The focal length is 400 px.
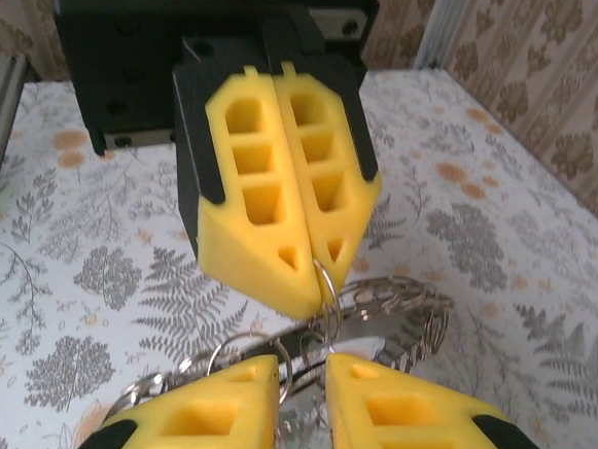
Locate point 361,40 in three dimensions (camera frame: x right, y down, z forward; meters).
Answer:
(0.024, -0.069, 0.150)

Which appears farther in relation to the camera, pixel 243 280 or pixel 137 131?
pixel 137 131

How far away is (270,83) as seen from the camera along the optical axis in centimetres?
10.7

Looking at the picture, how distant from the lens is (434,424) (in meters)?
0.07

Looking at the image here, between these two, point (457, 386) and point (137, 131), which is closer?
point (137, 131)

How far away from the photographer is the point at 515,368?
36.4 cm

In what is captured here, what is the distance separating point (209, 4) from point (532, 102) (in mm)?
665

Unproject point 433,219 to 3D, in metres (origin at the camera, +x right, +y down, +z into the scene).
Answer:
(0.162, -0.006, 0.482)

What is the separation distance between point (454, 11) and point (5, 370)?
846 millimetres

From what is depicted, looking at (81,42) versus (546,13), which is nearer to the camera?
(81,42)

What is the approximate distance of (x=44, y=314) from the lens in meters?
0.34

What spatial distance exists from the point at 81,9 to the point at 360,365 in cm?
10.7

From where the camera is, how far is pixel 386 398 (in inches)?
2.79

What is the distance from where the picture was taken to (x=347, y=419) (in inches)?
2.52

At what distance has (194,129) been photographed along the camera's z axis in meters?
0.10

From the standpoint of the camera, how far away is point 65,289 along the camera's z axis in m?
0.36

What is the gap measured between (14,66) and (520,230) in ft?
2.45

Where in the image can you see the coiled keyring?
(409, 295)
